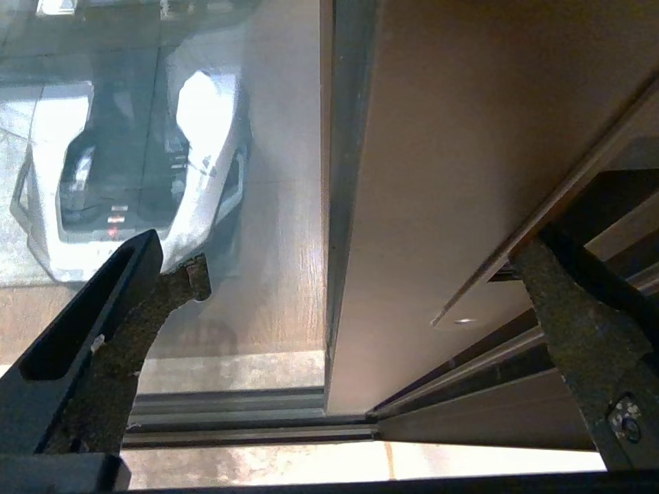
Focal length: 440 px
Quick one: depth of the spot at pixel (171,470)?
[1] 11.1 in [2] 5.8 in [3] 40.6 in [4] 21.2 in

[3] 40.6 in

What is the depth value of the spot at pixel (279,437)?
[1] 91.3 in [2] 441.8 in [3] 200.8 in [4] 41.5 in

[4] 41.5 in

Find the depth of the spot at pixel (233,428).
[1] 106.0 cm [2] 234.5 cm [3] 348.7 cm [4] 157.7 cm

[1] 106.0 cm

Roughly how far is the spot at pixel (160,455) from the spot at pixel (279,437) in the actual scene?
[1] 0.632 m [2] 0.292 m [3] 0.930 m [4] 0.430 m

[2] 0.292 m

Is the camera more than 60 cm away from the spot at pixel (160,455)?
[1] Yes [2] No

[1] Yes

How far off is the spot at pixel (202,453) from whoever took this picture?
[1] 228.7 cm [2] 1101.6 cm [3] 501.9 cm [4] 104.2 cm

[4] 104.2 cm

